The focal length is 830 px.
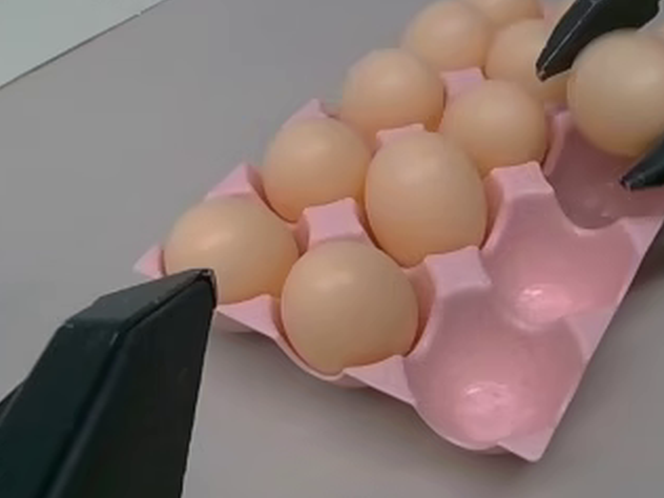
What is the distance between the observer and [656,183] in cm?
26.1

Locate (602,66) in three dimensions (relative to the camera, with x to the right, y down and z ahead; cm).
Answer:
(9.5, -6.4, 28.3)

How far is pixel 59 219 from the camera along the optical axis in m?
0.317

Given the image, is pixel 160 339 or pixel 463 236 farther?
pixel 463 236

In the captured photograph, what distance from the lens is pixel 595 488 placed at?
22.1 centimetres

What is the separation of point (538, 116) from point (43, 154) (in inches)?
7.84

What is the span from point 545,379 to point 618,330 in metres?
0.046

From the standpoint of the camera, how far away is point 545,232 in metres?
0.265

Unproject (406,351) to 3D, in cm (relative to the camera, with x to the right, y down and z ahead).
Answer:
(2.1, 2.9, 23.3)

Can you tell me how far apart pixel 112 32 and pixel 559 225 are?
260 mm

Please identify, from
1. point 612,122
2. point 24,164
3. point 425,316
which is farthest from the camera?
point 24,164

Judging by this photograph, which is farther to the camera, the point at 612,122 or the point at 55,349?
the point at 612,122

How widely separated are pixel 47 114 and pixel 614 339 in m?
0.255

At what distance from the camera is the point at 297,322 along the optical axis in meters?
0.228

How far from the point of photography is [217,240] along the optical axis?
0.244m

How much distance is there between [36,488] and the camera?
63mm

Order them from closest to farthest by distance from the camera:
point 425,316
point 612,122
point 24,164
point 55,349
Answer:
1. point 55,349
2. point 425,316
3. point 612,122
4. point 24,164

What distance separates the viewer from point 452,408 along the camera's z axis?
0.238m

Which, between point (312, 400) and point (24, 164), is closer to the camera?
point (312, 400)

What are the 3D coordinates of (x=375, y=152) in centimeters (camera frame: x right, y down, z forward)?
(1.6, -3.4, 29.4)

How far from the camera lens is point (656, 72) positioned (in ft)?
0.902

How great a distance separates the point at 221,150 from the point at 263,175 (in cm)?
7.2
